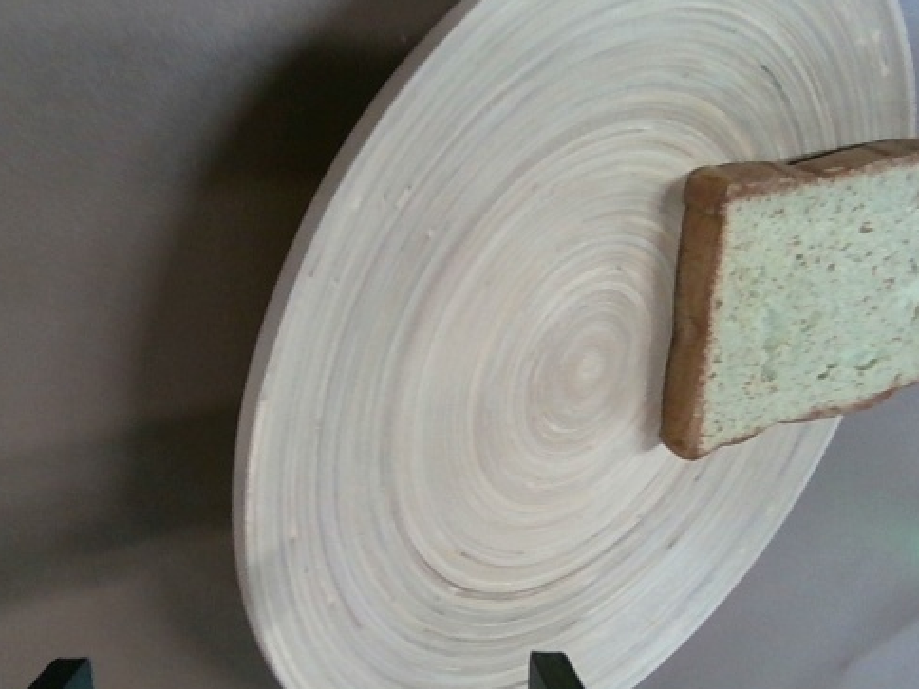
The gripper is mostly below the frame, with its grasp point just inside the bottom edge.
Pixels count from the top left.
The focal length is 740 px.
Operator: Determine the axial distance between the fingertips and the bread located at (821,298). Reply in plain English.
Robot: The bread located at (821,298) is 119 mm ahead.
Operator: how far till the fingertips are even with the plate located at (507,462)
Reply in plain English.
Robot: The plate located at (507,462) is 107 mm ahead.
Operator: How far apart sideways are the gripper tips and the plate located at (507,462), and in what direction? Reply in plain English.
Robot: 64 mm right or so.
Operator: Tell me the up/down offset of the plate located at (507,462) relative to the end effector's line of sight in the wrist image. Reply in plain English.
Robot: A correction of 27 mm up.
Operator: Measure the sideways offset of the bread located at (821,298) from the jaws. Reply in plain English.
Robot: 183 mm right, roughly.
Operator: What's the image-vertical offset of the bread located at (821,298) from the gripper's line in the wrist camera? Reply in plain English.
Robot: 87 mm up in the tool frame.
